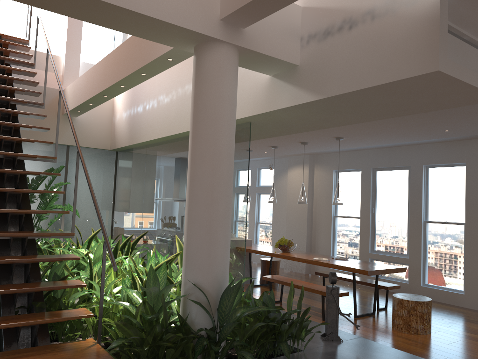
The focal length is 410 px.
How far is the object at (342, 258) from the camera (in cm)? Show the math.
Endpoints: (334, 258), (348, 259)
Physical span ≈ 21.8 cm
Apparent span = √((348 − 334)² + (259 − 258)²) = 14 px
Depth = focal length × physical span / apparent span = 410 × 21.8 / 14 = 638.4 cm
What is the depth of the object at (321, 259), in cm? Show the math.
Endpoints: (313, 258), (328, 259)
Physical span ≈ 22.9 cm
Apparent span = √((328 − 313)² + (259 − 258)²) = 15 px
Depth = focal length × physical span / apparent span = 410 × 22.9 / 15 = 625.9 cm
